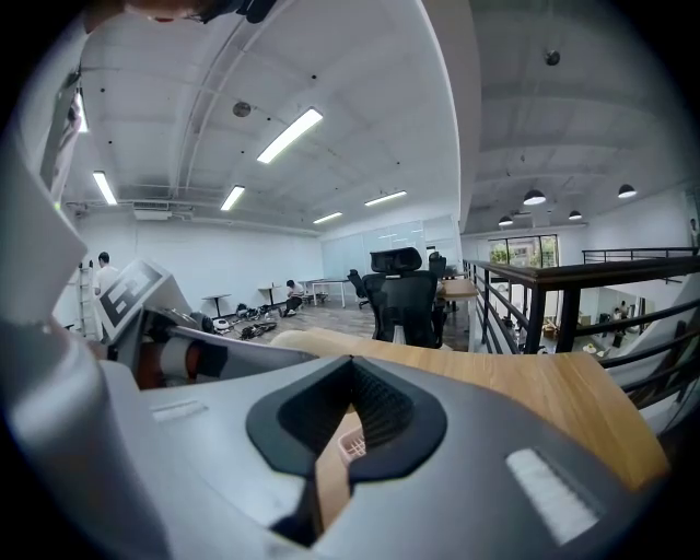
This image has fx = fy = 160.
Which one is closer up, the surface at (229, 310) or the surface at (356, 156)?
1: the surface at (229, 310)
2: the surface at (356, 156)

2

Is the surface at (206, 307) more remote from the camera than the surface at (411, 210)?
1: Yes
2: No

2

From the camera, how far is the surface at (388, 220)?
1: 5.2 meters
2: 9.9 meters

1

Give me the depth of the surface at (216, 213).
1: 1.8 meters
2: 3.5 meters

2

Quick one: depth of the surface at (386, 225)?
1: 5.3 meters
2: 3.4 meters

1

